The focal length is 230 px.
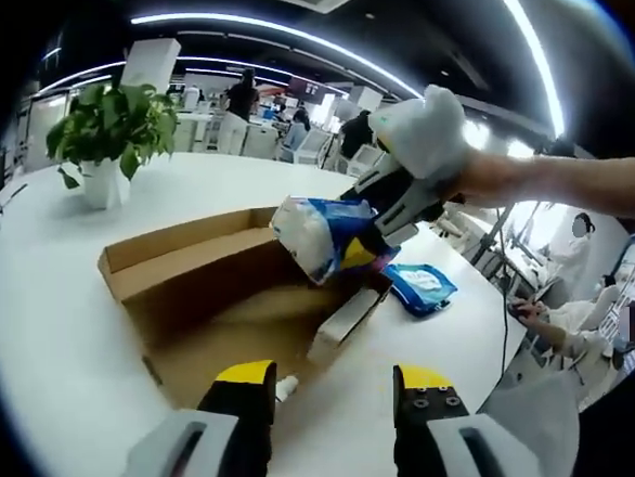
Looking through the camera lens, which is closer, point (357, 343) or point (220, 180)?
point (357, 343)

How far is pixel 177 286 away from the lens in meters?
0.195

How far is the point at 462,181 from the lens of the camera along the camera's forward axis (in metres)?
0.173

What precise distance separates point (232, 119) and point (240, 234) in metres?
2.456

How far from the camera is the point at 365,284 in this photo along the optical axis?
1.034ft

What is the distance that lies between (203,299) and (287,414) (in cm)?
15.7

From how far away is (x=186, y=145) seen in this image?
2.460 metres

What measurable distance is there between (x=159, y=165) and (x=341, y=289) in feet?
2.518

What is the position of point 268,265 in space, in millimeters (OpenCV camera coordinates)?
(-68, 36, 308)

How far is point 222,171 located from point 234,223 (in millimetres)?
431

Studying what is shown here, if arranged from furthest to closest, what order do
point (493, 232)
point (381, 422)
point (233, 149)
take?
point (233, 149), point (493, 232), point (381, 422)

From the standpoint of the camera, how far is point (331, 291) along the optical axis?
0.362 meters

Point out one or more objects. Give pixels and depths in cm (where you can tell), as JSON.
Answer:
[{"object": "white table", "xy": [65, 303]}, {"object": "blue packet", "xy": [420, 286], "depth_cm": 39.7}]

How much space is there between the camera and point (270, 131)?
2.724 metres

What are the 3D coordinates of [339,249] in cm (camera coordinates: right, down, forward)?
(2.1, 1.1, 21.3)

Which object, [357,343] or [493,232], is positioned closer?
[357,343]

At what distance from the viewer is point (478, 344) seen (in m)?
0.354

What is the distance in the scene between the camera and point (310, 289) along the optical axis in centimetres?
36.0
